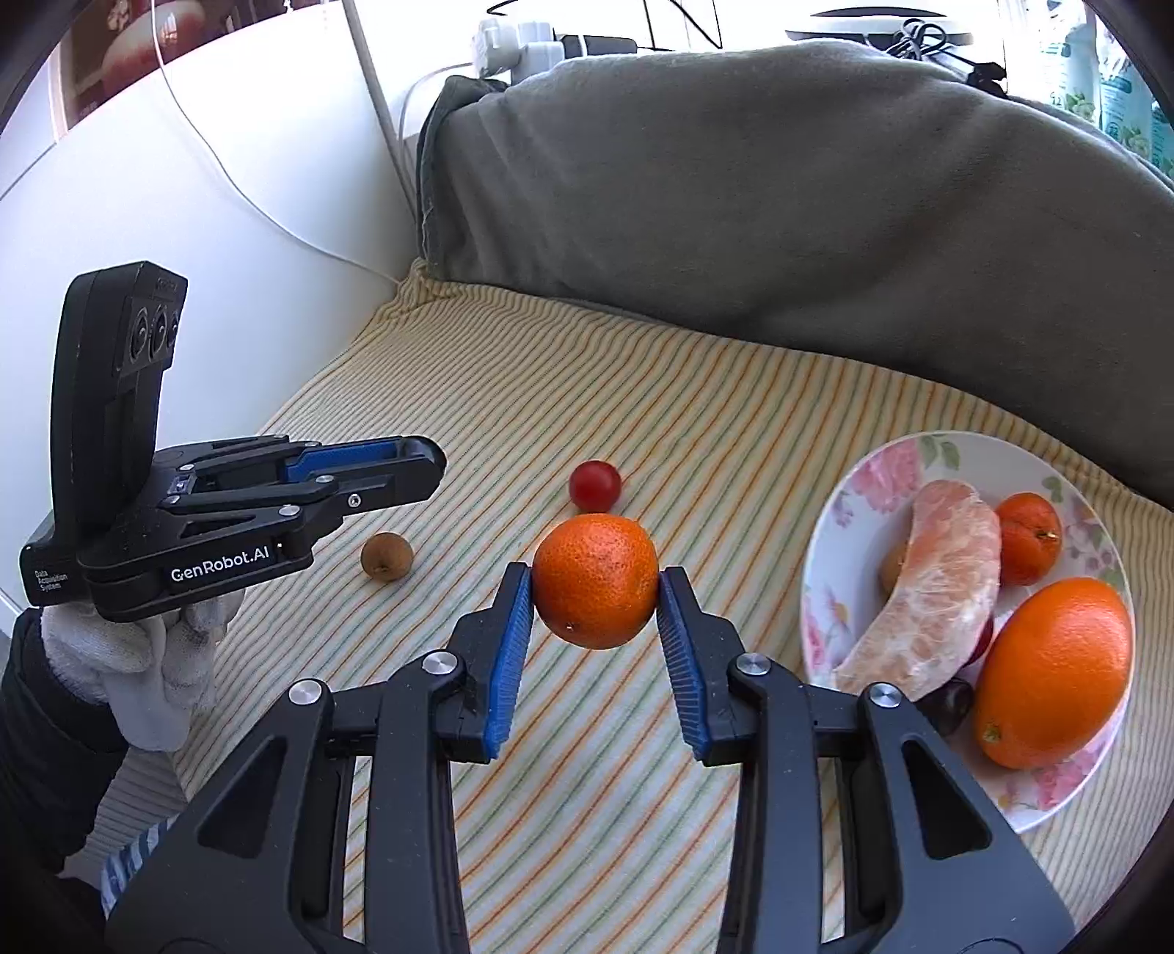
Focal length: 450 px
compared to the red cherry tomato seen at x=596, y=481, the plate seen at x=862, y=521 is more to the right in this shot.
From the camera's view, relative to the plate seen at x=862, y=521, the small brown fruit seen at x=385, y=558 is on the left.
The depth of the small brown fruit seen at x=385, y=558 relative to the small orange seen at x=596, y=571, from the camera's perspective: farther.
In the image, the small brown fruit seen at x=385, y=558 is, relative to the small orange seen at x=596, y=571, on the left.
